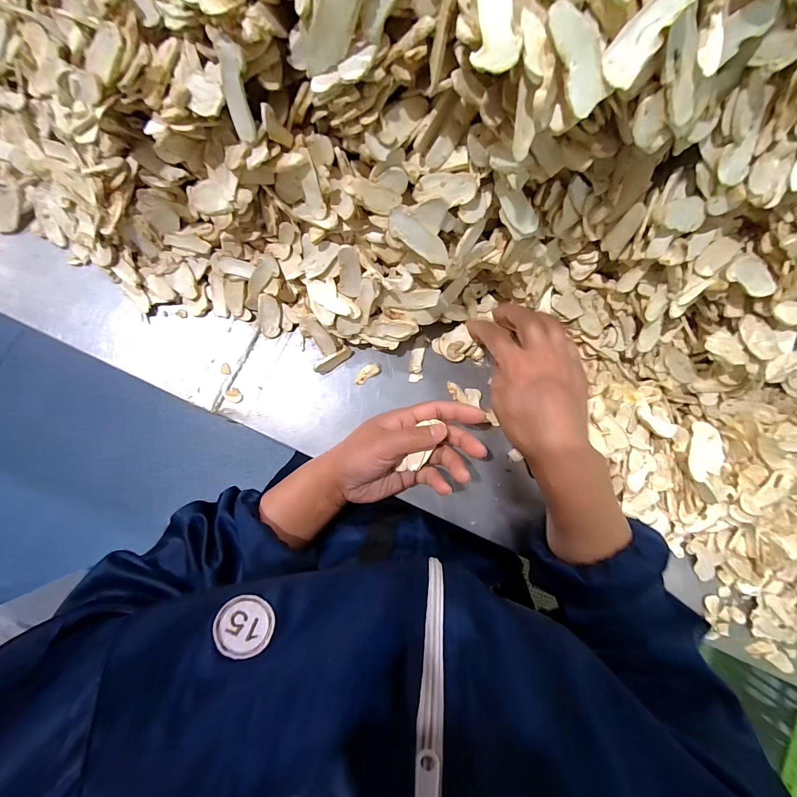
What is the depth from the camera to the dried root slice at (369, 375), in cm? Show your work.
Edge pixels: (354, 381), (380, 365)
Physical size parallel to the image plane ~ 3.3 cm
Apparent size = sqrt((380 - 354)**2 + (381 - 365)**2) = 31 px
Focal length ~ 340 px
Depth = focal length * physical size / apparent size = 340 * 3.3 / 31 = 36.2 cm
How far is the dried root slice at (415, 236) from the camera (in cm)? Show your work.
Edge pixels: (389, 216), (448, 261)
Physical size parallel to the image plane ~ 6.0 cm
Apparent size = sqrt((448 - 389)**2 + (261 - 216)**2) = 74 px
Depth = focal length * physical size / apparent size = 340 * 6.0 / 74 = 27.6 cm
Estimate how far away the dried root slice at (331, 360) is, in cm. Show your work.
Edge pixels: (315, 372), (351, 348)
Physical size parallel to the image plane ~ 4.6 cm
Apparent size = sqrt((351 - 315)**2 + (372 - 348)**2) = 43 px
Depth = focal length * physical size / apparent size = 340 * 4.6 / 43 = 36.4 cm
